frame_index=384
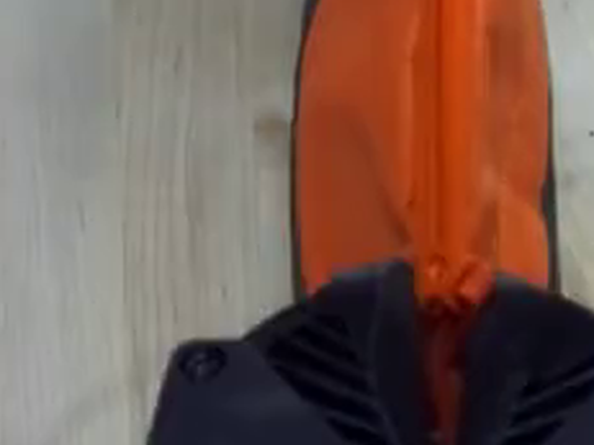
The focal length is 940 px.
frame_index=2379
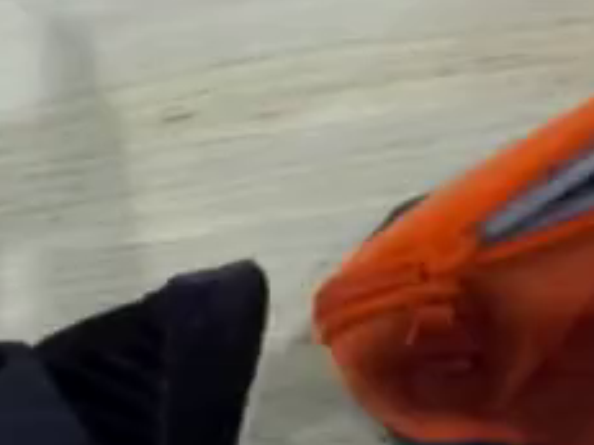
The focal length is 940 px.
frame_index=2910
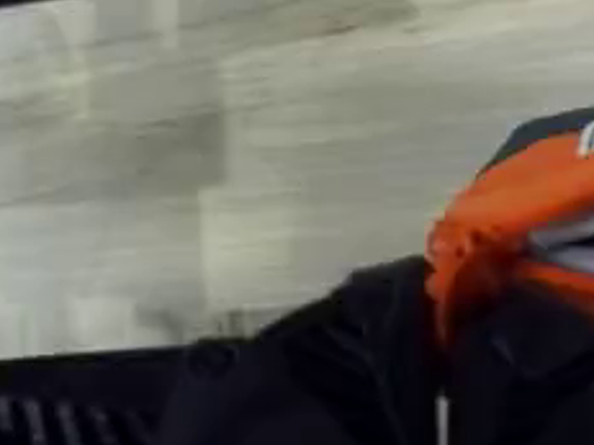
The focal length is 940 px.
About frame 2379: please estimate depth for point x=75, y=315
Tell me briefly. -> I'd say 12.0 inches.
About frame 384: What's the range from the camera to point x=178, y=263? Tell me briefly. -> About 12.1 inches.
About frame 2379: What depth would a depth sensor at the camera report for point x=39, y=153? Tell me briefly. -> I'd estimate 12.7 inches.
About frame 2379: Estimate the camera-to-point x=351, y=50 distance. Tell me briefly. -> Around 11.8 inches.
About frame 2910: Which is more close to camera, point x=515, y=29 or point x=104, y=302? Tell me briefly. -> Should be point x=515, y=29.
